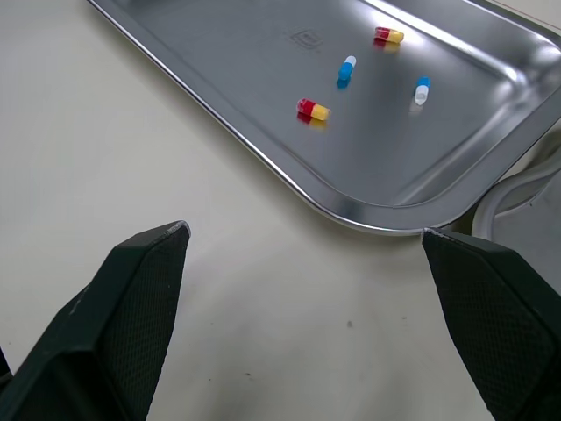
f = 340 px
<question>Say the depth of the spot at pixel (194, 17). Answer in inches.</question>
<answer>Maybe 9.8 inches.</answer>
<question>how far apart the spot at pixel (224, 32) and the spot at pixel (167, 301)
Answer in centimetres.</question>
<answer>About 21.8 centimetres, straight-line.</answer>
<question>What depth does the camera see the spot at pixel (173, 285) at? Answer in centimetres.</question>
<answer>About 8.9 centimetres.</answer>
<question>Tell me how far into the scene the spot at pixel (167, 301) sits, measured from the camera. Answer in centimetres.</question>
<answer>Estimated at 8.3 centimetres.</answer>
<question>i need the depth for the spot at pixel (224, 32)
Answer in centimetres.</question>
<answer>24.0 centimetres from the camera.</answer>
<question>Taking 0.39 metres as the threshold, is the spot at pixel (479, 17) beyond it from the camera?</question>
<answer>no</answer>
